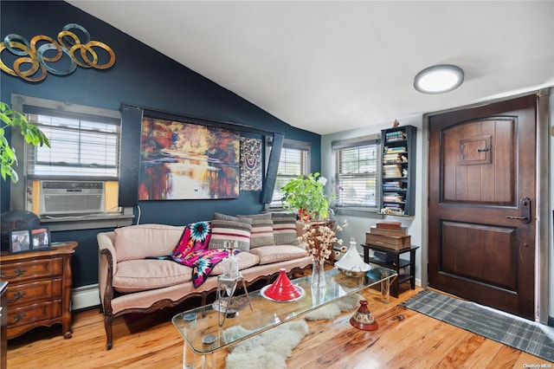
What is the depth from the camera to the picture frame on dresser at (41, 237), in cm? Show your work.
Edges: (40, 227), (40, 250)
Physical size across the line of sight ≈ 18.3 cm
Size in pixels = 250 - 227 = 23 px
Focal length ≈ 250 px
Distance = focal length * physical size / size in pixels = 250 * 18.3 / 23 = 198.9 cm
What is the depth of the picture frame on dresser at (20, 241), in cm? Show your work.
Edges: (20, 230), (20, 252)
Physical size across the line of sight ≈ 17.1 cm
Size in pixels = 252 - 230 = 22 px
Distance = focal length * physical size / size in pixels = 250 * 17.1 / 22 = 194.3 cm
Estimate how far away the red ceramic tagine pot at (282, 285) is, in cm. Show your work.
Edges: (286, 271), (261, 295)
Physical size across the line of sight ≈ 26.4 cm
Size in pixels = sqrt((286 - 261)^2 + (295 - 271)^2) = 35 px
Distance = focal length * physical size / size in pixels = 250 * 26.4 / 35 = 188.6 cm
